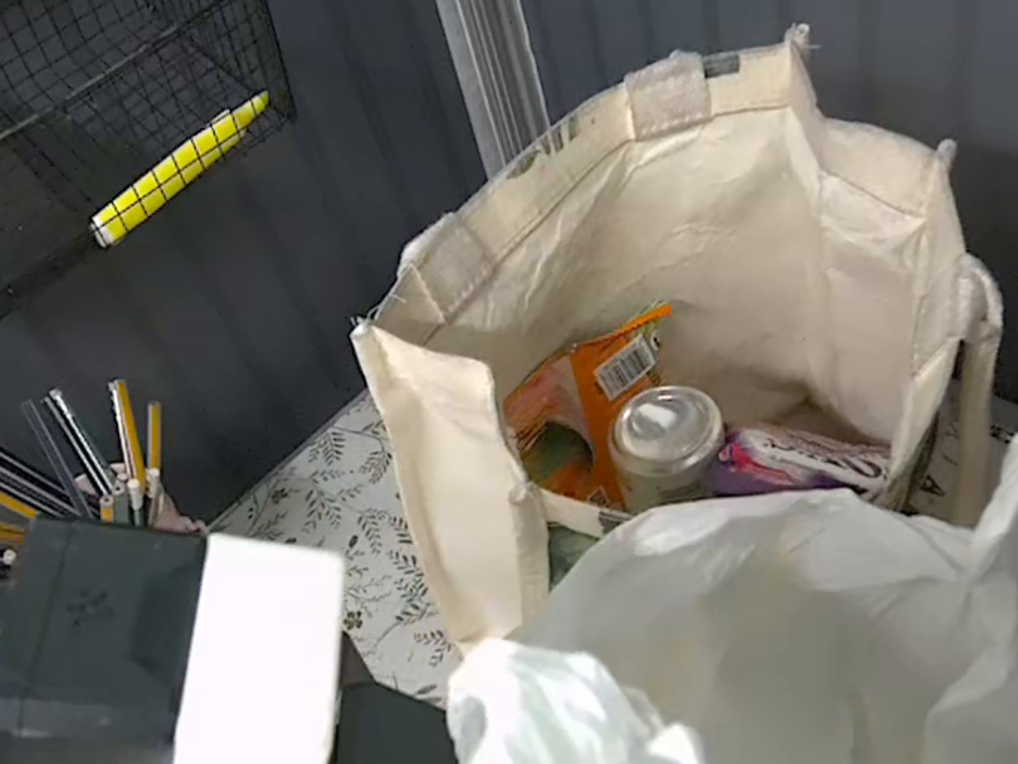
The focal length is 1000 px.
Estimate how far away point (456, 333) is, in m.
0.465
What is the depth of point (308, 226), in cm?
77.4
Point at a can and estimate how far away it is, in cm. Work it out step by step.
Pixel: (663, 431)
Edges: (613, 456), (722, 430)
Apparent size = √((722 - 613)² + (456 - 430)²) = 112 px
Actual size ≈ 5.3 cm
Depth = focal length × actual size / apparent size = 1000 × 5.3 / 112 = 47.3 cm
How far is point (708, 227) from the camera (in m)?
0.556
